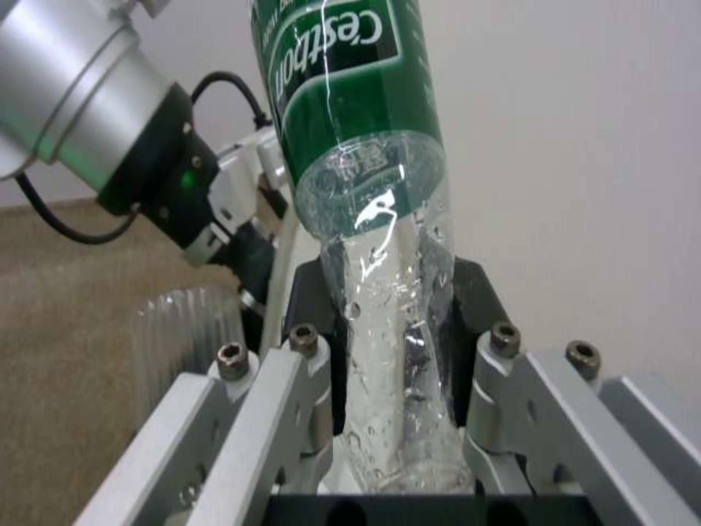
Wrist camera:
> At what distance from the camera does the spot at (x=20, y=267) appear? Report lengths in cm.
69.5 centimetres
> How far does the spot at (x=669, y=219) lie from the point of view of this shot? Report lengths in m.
0.371 metres
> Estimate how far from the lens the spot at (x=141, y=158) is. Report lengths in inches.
7.3 inches
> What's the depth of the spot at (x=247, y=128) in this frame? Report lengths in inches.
38.3 inches
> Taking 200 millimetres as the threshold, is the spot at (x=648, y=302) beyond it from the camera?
Yes
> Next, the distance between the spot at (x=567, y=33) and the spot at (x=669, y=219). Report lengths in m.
0.191 metres
